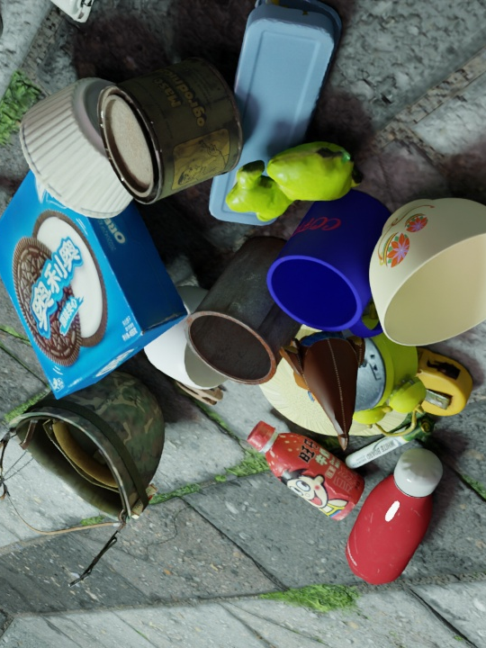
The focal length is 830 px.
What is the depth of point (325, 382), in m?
0.657
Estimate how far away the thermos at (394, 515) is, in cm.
90.2
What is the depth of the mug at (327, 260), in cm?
66.5
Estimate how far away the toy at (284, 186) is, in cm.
63.0
